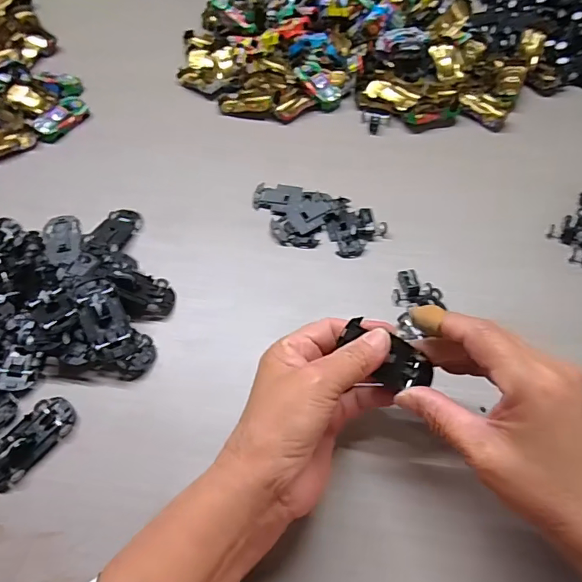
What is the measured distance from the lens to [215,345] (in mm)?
368

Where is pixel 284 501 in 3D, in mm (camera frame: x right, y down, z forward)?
(-3, 110, 242)

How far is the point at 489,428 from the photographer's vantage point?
0.242 metres

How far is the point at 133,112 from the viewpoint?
0.530 meters

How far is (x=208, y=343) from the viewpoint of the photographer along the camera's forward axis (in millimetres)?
369

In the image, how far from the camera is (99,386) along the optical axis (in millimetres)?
346

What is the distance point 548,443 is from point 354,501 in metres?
0.132

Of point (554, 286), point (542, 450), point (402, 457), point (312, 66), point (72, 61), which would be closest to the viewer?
point (542, 450)

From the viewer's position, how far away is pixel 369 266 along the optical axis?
40.4cm

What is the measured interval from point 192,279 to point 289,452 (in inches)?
8.05

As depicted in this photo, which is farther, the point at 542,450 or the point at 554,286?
the point at 554,286

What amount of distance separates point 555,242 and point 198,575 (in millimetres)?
384

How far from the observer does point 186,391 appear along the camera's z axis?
1.128ft

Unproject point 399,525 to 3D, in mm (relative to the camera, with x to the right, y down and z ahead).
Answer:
(69, 148, 292)

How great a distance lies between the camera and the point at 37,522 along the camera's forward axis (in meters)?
0.294

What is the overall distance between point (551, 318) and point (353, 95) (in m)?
0.321

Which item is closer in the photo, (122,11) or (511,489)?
(511,489)

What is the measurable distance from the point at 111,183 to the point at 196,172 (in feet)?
0.305

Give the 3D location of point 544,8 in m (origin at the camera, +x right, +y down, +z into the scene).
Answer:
(0.317, -0.354, 0.578)

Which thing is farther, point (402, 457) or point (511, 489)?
point (402, 457)

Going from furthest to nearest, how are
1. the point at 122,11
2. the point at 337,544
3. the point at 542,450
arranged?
the point at 122,11 → the point at 337,544 → the point at 542,450

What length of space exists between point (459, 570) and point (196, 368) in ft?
0.716

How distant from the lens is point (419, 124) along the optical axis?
498mm
